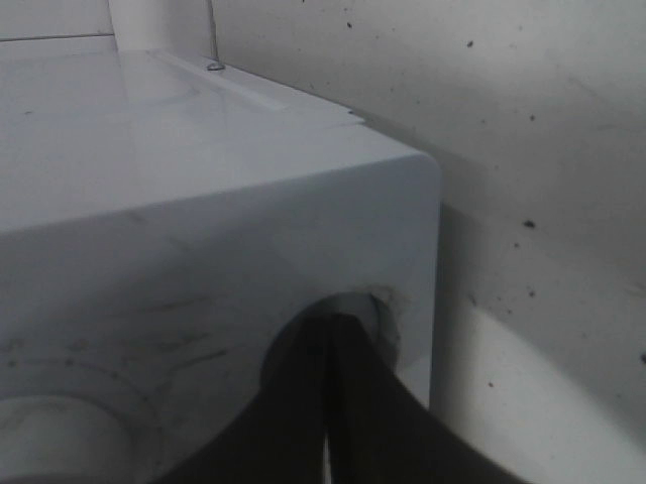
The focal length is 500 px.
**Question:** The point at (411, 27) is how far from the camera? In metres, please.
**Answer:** The camera is separated from the point at (411, 27) by 0.139 m.

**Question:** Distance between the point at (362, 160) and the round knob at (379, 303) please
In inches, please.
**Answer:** Measured point to point, the point at (362, 160) and the round knob at (379, 303) are 1.3 in apart.

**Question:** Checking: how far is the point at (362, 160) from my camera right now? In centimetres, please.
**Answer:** Looking through the camera, the point at (362, 160) is about 10.5 cm away.

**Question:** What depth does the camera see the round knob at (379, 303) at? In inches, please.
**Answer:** The z-distance from the camera to the round knob at (379, 303) is 4.6 in.

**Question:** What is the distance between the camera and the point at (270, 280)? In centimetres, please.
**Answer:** The point at (270, 280) appears at a camera distance of 10.0 cm.

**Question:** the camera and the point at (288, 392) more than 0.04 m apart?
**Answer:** Yep.

